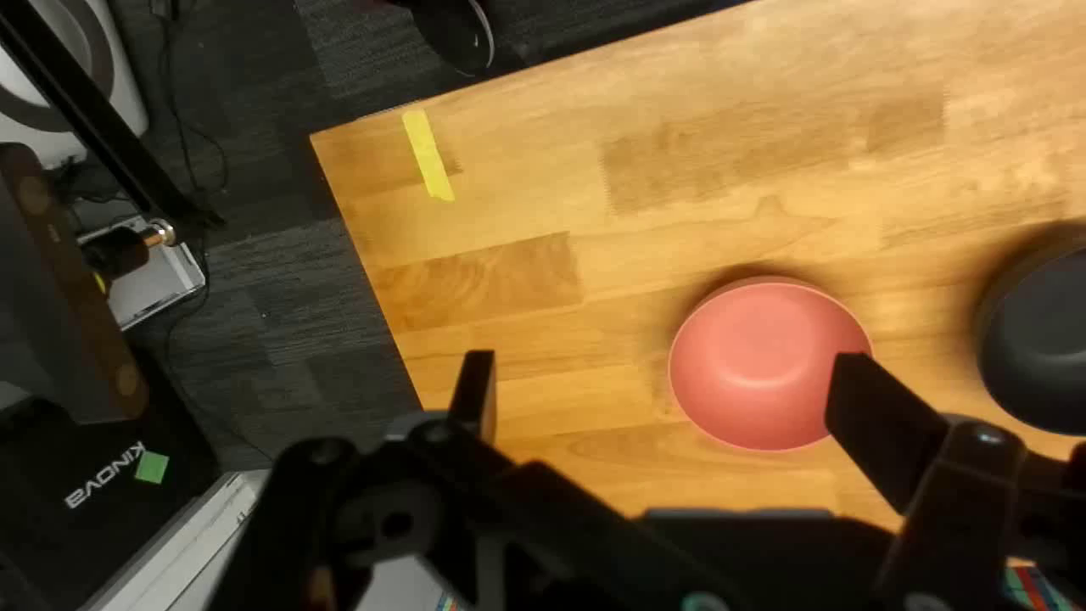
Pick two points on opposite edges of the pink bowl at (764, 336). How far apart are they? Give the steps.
Actual span: about 16.7 cm
Edge pixels: (722, 441), (804, 283)
Span in pixels = sqrt((804 - 722)^2 + (441 - 283)^2) = 178 px
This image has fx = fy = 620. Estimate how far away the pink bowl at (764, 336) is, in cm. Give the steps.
Depth = focal length * actual span / span in pixels = 620 * 16.7 / 178 = 58.2 cm
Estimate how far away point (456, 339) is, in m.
0.679
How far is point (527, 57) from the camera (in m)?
1.300
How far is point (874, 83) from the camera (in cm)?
48.5
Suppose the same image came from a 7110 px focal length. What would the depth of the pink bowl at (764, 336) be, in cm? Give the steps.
Depth = focal length * actual span / span in pixels = 7110 * 16.7 / 178 = 667.1 cm
